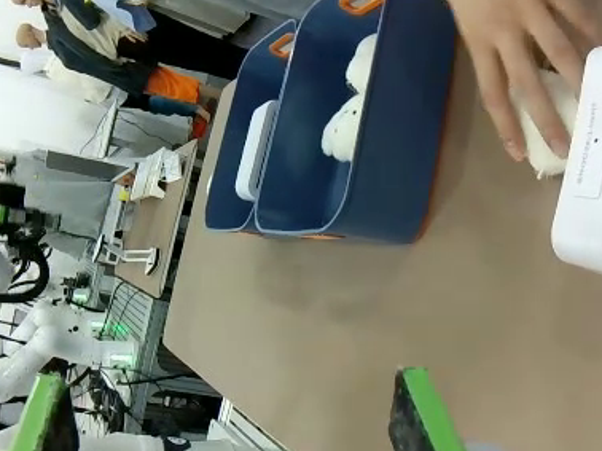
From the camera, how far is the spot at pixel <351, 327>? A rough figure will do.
0.6 m
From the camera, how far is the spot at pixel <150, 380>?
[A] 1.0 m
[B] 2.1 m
B
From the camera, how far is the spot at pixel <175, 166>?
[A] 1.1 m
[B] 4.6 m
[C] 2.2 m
C
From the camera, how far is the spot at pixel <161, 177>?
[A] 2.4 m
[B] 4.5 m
A
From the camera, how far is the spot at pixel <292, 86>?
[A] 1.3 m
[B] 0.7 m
B
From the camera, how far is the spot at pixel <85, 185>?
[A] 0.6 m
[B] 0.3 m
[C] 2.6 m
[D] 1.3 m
C
